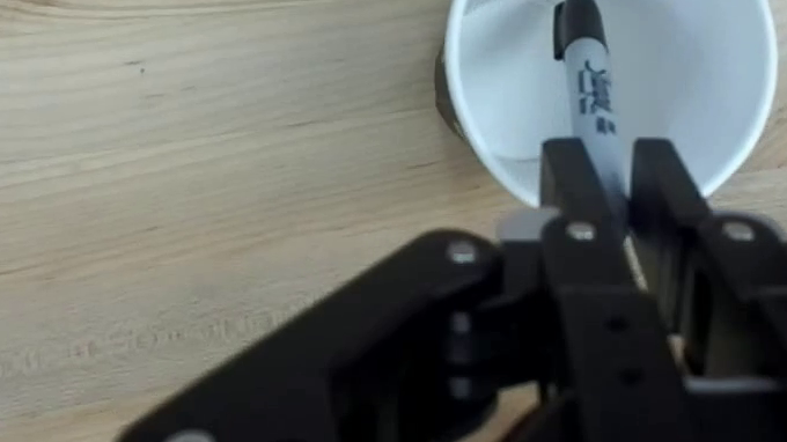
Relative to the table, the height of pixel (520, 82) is 24 mm.
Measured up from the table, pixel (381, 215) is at 0 mm.
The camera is 308 mm above the table.
